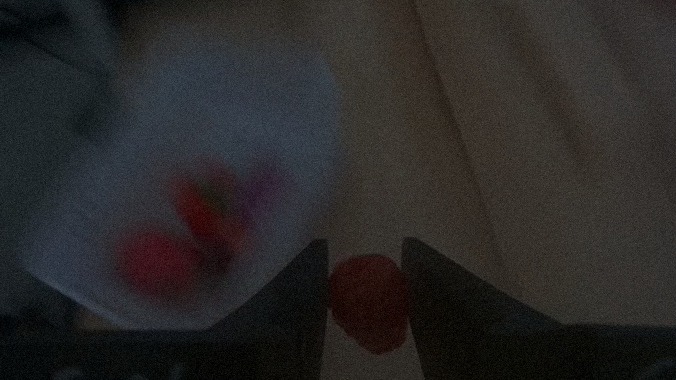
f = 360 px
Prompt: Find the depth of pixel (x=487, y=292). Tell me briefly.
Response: It's roughly 7.1 centimetres from the lens.

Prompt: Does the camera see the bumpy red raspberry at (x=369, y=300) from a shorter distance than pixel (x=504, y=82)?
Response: yes

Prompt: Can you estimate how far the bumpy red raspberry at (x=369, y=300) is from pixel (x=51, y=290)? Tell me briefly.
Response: It's about 30.4 centimetres.

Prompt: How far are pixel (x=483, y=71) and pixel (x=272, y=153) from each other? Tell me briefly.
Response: Around 17.6 centimetres, point to point.

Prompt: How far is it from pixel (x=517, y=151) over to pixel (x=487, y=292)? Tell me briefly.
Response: That's roughly 21.0 centimetres.

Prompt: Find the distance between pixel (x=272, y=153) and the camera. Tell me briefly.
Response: It's 29.0 centimetres away.

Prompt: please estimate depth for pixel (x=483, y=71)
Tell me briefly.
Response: Roughly 28.0 centimetres from the viewpoint.

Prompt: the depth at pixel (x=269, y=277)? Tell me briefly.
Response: Close to 25.7 centimetres.

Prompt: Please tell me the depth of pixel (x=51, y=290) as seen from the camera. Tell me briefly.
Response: Close to 28.0 centimetres.

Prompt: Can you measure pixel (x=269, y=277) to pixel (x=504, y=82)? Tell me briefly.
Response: It comes to 22.6 centimetres.

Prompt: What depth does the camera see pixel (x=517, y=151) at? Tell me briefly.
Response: Roughly 25.2 centimetres.

